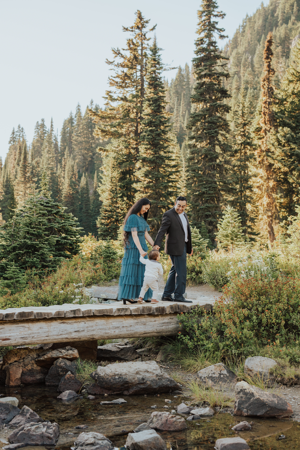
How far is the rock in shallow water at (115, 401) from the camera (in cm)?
471.1
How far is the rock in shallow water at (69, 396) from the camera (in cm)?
496.5
